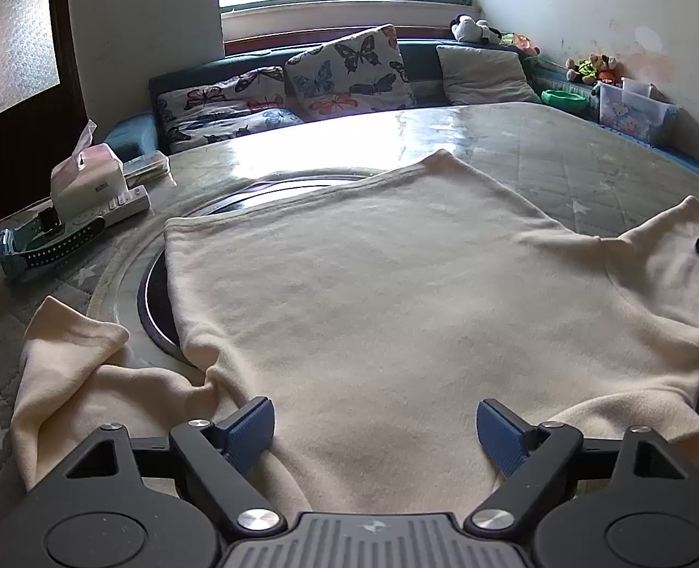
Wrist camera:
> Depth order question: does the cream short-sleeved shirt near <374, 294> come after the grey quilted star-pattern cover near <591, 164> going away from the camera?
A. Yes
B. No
B
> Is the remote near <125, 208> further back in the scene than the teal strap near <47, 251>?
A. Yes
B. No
A
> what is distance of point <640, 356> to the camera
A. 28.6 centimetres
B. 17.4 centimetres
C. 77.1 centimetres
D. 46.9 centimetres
B
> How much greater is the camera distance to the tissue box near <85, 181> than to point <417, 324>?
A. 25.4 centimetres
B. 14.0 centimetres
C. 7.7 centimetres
B
